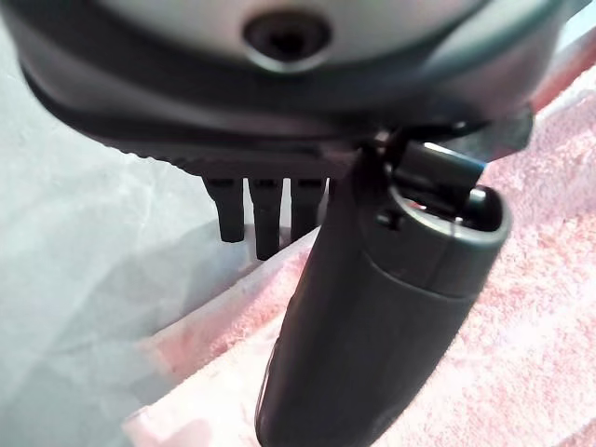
How far away from the viewer does the spot at (388, 375) sit?
Answer: 0.065 m
Depth reading at the spot at (136, 178)?
Answer: 0.198 m
which one closer to camera, the spot at (19, 203) or the spot at (469, 251)?
Answer: The spot at (469, 251)
What is the direct line distance between the spot at (136, 178) and the spot at (353, 116)?
Answer: 0.195 m
How far does the spot at (469, 251) sit from the spot at (292, 350)?
Answer: 0.051 m
Please tell me the depth of the spot at (442, 44) as seen from the camera.
Answer: 0.040 m
Would the spot at (353, 116) be more than 0.08 m from the camera in this shot?
Answer: No
What is the distance between the camera and the spot at (292, 350)?
Answer: 0.077 m
